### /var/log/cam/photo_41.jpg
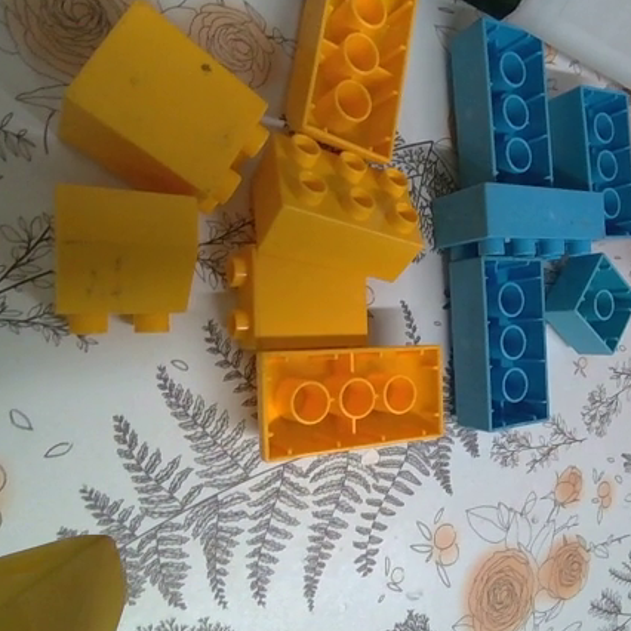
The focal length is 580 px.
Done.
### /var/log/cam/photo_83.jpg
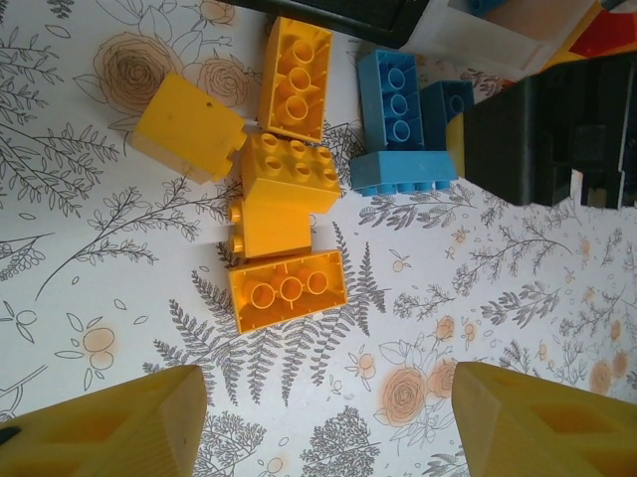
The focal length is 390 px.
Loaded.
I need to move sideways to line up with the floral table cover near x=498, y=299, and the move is 14.2 cm to the right.
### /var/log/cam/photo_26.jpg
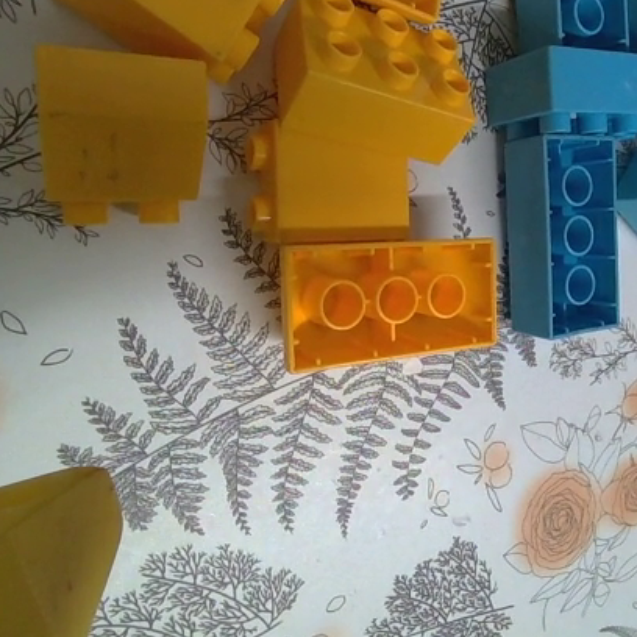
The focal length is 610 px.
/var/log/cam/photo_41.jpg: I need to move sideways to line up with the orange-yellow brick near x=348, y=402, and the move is 1.8 cm to the left.
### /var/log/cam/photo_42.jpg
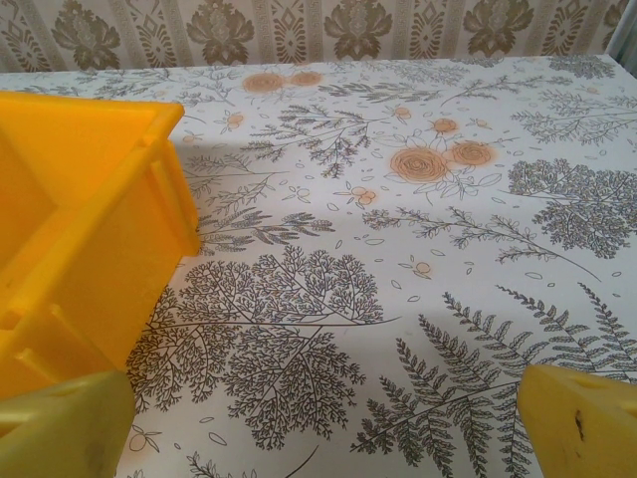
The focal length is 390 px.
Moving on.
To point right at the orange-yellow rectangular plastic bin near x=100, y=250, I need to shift 8.4 cm to the left and 0.6 cm up.
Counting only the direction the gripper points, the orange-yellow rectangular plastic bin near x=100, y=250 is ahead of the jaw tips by 6.2 cm.
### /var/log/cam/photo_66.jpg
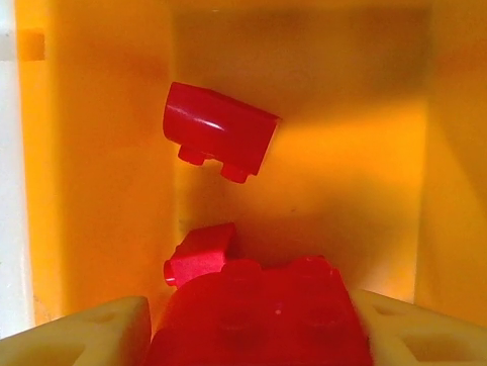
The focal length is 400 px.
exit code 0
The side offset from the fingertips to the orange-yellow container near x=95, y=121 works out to 4.1 cm to the left.
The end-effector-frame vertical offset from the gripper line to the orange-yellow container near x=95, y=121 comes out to 3.5 cm up.
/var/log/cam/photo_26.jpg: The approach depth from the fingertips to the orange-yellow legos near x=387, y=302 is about 7.8 cm.
